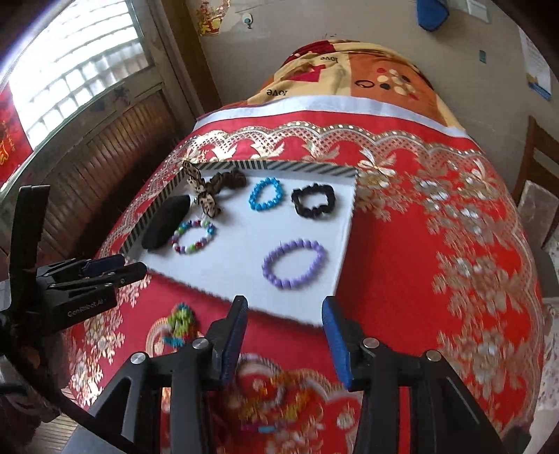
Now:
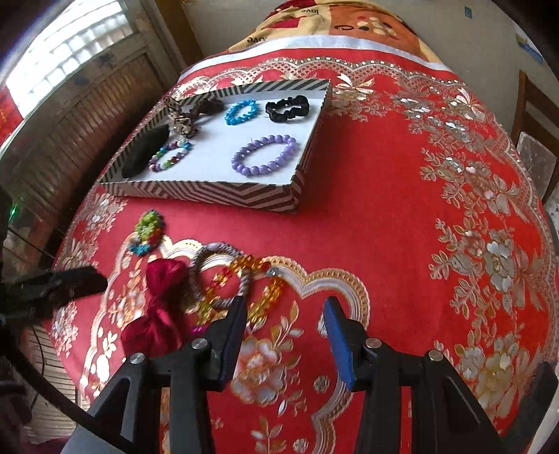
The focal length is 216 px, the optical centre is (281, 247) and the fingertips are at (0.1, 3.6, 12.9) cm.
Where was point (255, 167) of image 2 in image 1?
[286, 280]
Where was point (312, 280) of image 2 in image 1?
[335, 391]
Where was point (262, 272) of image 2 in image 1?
[295, 385]
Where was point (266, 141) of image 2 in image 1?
[294, 245]
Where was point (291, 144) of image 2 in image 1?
[320, 254]
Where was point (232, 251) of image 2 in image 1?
[269, 365]
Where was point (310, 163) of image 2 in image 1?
[338, 282]
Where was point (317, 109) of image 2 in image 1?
[342, 203]
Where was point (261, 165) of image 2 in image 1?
[292, 278]
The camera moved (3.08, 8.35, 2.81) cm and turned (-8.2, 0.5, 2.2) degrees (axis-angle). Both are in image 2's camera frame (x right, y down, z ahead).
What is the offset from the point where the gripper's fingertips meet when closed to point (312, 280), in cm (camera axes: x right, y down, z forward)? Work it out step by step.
Match in image 1: (335, 391)
Lens distortion: too large to triangulate
Estimated depth ~ 15.6 cm
Right of the camera = (x - centre x) * depth / focal length = (312 - 281) * 15.6 / 216 = 2.2 cm
Down from the camera = (y - centre y) * depth / focal length = (280 - 247) * 15.6 / 216 = 2.4 cm
Offset = (right, down, depth) - fingertips = (2.2, 2.4, 15.6) - (0.1, 3.6, 12.9) = (2.1, -1.2, 2.7) cm
Between the fingers? no
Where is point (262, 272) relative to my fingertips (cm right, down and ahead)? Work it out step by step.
Match in image 1: (295, 385)
Lens distortion: too large to triangulate
Estimated depth ~ 16.6 cm
Right of the camera = (x - centre x) * depth / focal length = (262 - 281) * 16.6 / 216 = -1.5 cm
Down from the camera = (y - centre y) * depth / focal length = (272 - 247) * 16.6 / 216 = 1.9 cm
Offset = (right, down, depth) - fingertips = (-1.5, 1.9, 16.6) - (0.1, 3.6, 12.9) = (-1.6, -1.7, 3.7) cm
Between the fingers? no
